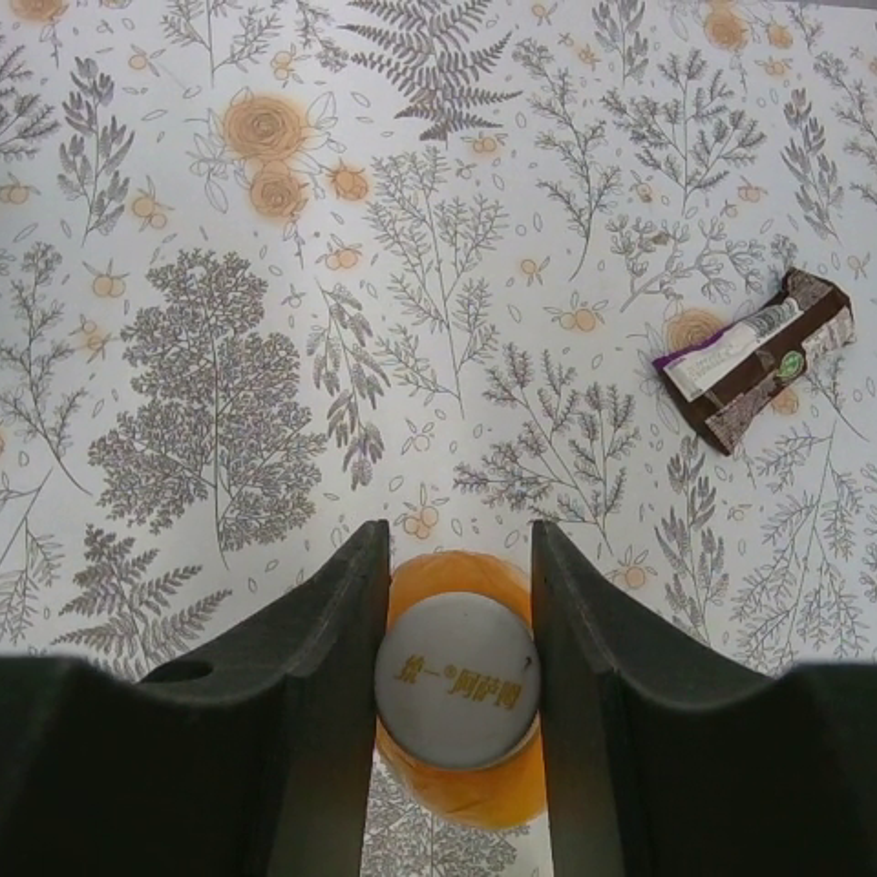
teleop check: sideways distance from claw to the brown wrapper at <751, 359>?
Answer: 148 millimeters right.
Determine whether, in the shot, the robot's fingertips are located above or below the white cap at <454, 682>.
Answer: In the shot, the robot's fingertips are above the white cap at <454, 682>.
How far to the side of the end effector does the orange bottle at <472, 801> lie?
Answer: Roughly 2 millimeters right.
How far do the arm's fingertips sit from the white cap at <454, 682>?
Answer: That's about 38 millimeters.
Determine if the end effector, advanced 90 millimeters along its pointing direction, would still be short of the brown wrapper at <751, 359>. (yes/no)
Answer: yes
